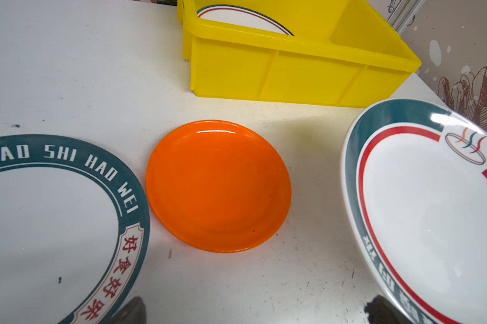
- Locate the bright yellow rectangular plastic bin @ 344,61 first; is the orange plate @ 218,185 on its left or right side in the image?
- left
- Going by the picture alone, is the orange plate @ 218,185 up or down from the bright yellow rectangular plastic bin @ 344,61? One word.
- down
- If we drive the gripper forward 22 centimeters, do the fingertips stop short of the point where they'd be even with the bright yellow rectangular plastic bin @ 344,61? True or false?
- true
